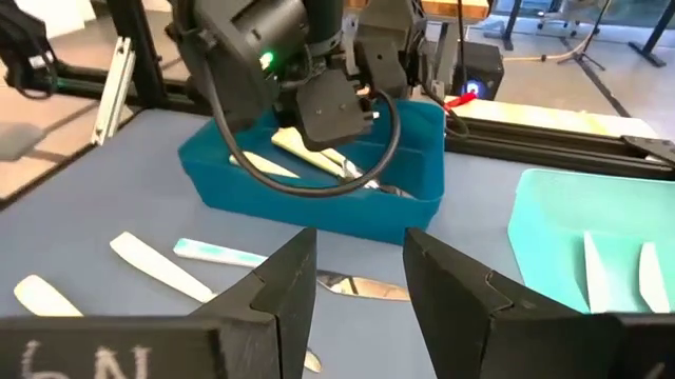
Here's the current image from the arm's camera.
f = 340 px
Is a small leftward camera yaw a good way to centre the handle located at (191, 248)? Yes.
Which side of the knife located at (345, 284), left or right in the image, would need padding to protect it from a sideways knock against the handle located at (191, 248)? Left.
